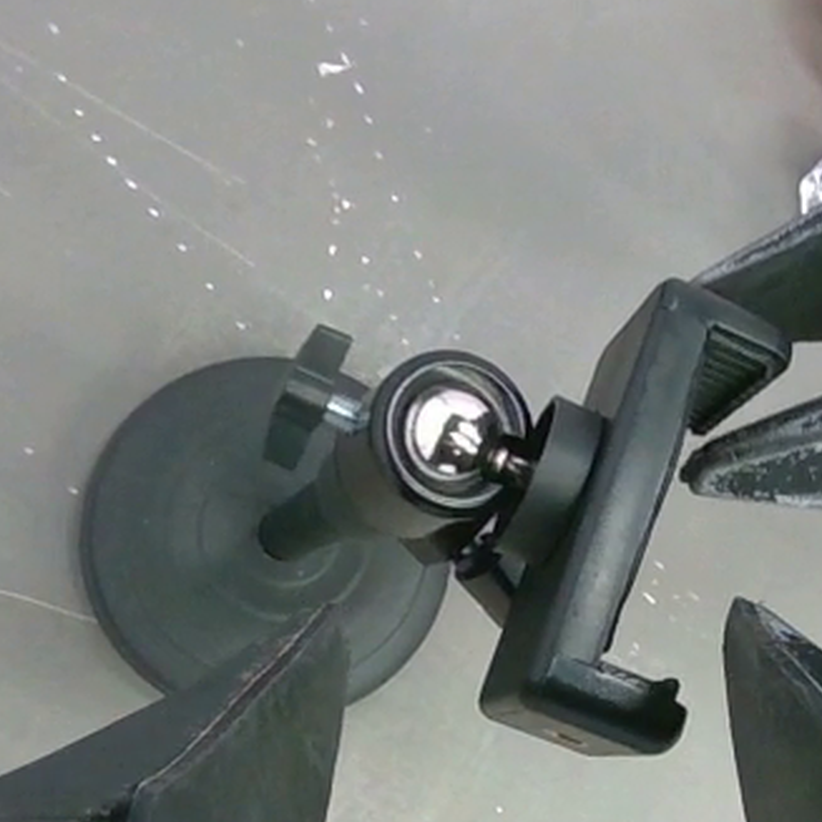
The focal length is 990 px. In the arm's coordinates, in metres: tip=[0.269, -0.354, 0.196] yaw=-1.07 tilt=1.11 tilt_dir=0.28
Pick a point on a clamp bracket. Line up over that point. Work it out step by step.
Clamp bracket: pixel (609, 529)
Spot straight below the gripper: (531, 630)
Offset right in the image ≈ 0.005 m
Offset up in the image ≈ 0.013 m
Image right, in the arm's axes = (cos(yaw), sin(yaw)) = (cos(-1.07), sin(-1.07)) = (0.480, -0.877)
Image up, in the arm's axes = (-sin(yaw), cos(yaw)) = (0.877, 0.480)
Move = offset right × image right + offset up × image up = 0.005 × (0.480, -0.877) + 0.013 × (0.877, 0.480) = (0.014, 0.002) m
Goal = tip + move = (0.269, -0.354) + (0.014, 0.002) = (0.283, -0.352) m
Distance to move = √(0.014² + 0.002²) = 0.014 m
Already lined up (within 0.02 m)? 0.014 < 0.02, so yes
